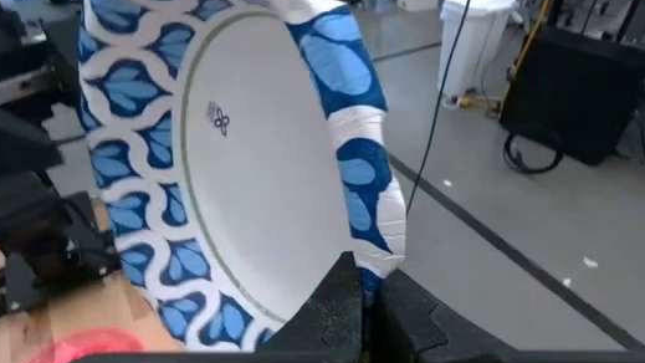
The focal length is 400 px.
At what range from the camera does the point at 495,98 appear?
2.713 meters

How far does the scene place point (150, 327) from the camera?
50.5 centimetres

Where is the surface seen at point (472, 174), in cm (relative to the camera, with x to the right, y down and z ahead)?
(78.9, -3.4, 210.7)

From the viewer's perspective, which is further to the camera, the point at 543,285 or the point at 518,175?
the point at 518,175

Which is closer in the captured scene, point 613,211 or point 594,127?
point 613,211

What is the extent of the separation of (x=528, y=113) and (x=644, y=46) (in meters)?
0.595

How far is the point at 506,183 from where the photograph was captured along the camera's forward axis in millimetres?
2050

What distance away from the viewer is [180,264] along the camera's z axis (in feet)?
0.554

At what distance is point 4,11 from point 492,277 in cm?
168.2

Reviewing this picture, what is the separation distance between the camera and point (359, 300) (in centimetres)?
7.5

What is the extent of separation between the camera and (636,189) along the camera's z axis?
2.003 meters

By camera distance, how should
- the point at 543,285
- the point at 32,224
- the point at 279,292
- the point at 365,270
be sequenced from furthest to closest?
the point at 543,285
the point at 32,224
the point at 279,292
the point at 365,270

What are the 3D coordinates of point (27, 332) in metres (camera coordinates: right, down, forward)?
(-0.371, 0.191, 0.499)

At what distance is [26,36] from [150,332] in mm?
388

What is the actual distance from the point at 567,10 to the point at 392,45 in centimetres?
136.4

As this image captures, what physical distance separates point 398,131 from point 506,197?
2.467ft

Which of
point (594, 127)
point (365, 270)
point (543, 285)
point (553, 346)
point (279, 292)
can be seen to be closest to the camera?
point (365, 270)

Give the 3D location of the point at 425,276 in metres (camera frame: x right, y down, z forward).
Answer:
(0.413, 0.382, 1.594)

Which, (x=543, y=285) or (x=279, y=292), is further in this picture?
(x=543, y=285)

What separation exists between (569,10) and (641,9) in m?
1.186

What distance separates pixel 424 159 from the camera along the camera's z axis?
2.178 meters

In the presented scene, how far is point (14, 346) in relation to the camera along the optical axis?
484 mm

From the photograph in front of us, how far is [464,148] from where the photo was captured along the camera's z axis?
2292 mm
